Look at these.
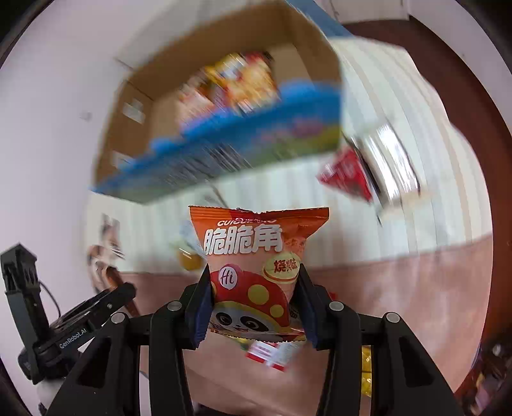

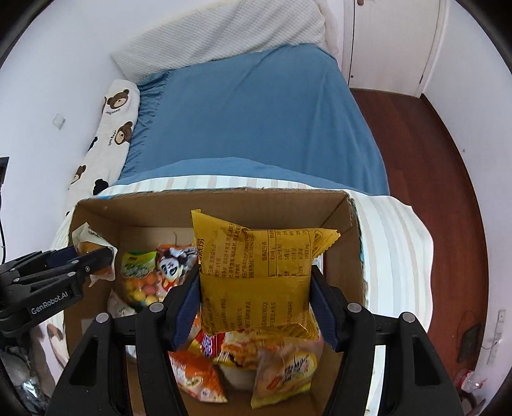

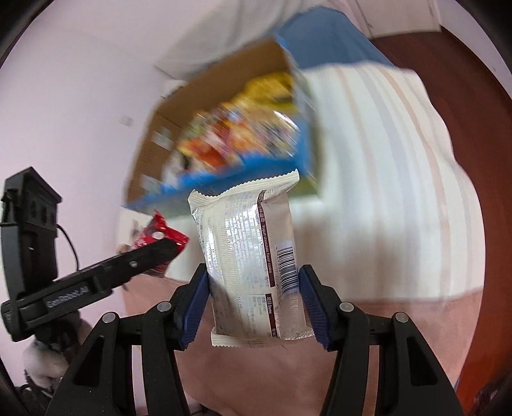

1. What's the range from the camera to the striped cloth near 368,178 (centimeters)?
20.4
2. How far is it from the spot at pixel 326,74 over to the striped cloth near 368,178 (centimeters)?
23.0
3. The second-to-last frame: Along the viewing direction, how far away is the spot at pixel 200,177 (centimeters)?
32.0
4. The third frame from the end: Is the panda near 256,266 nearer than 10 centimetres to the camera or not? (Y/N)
Y
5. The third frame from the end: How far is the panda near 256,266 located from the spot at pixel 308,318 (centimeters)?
3.2
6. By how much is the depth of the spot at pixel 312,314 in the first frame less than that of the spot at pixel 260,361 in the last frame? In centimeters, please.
17.2
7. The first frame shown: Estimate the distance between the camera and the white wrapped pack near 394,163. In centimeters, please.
16.5
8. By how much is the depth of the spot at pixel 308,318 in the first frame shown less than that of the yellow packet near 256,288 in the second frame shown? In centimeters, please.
2.6
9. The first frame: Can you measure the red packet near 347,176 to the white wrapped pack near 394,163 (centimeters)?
5.6
